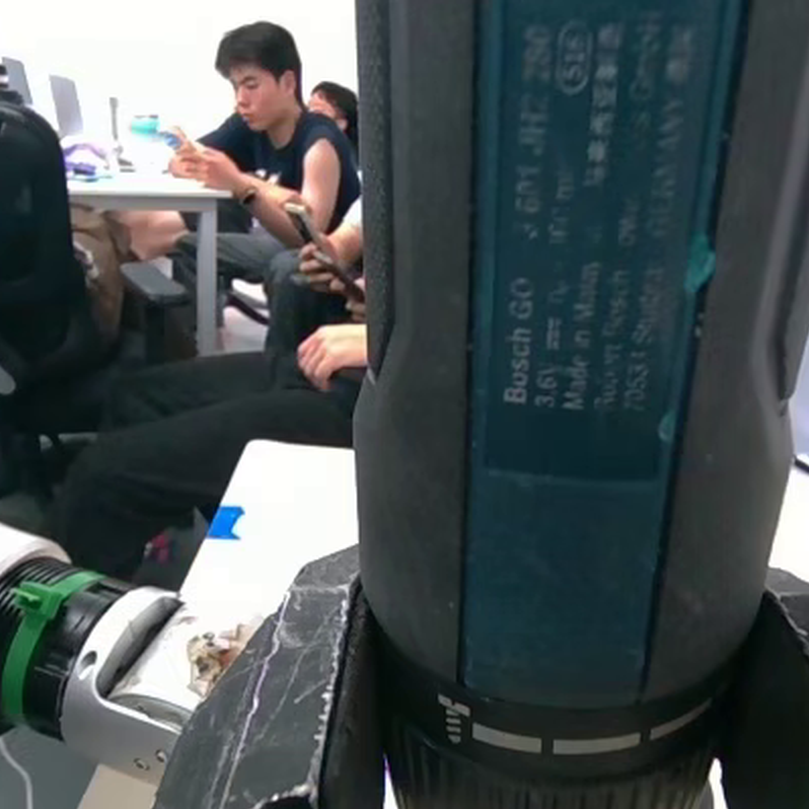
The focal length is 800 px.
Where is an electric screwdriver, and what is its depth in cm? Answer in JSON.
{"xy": [607, 181], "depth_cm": 5.3}
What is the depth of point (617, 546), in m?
0.061
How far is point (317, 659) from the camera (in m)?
0.066
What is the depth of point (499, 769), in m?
0.072
